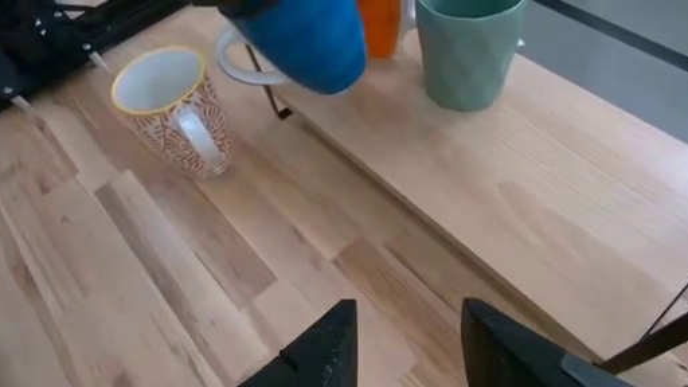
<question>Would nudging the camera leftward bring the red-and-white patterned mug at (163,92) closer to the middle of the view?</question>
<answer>yes</answer>
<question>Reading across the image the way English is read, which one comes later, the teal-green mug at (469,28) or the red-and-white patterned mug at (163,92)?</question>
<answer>the teal-green mug</answer>
